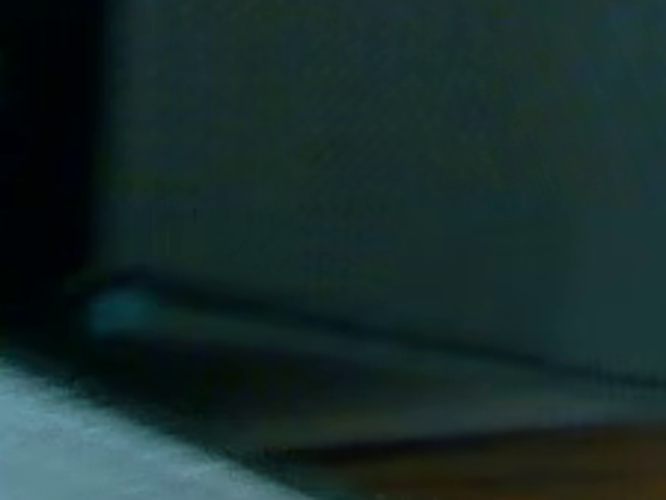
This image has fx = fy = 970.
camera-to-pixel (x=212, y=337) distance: 7.4 cm
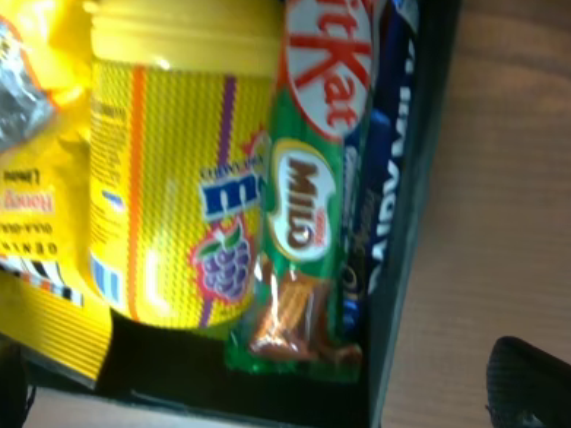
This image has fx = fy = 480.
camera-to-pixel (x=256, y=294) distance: 14.5 cm
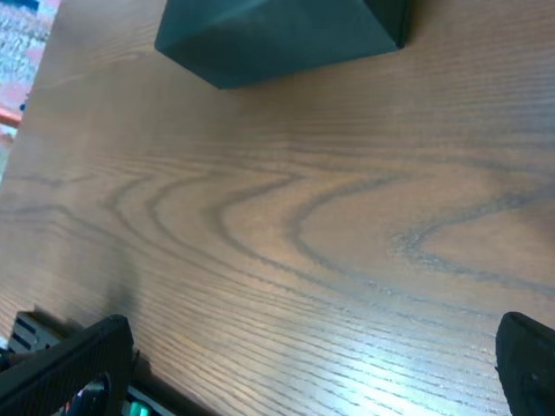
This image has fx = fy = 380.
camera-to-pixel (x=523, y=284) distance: 19.0 cm
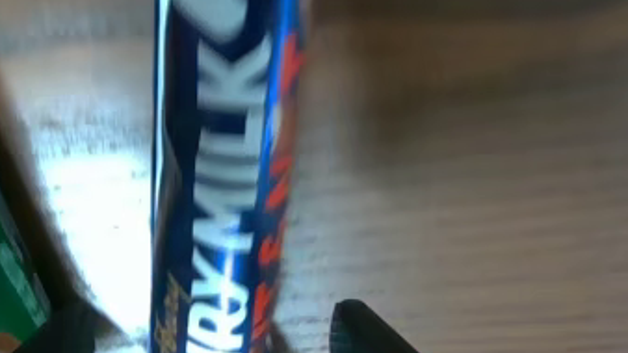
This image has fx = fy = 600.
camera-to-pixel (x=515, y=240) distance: 12.6 cm
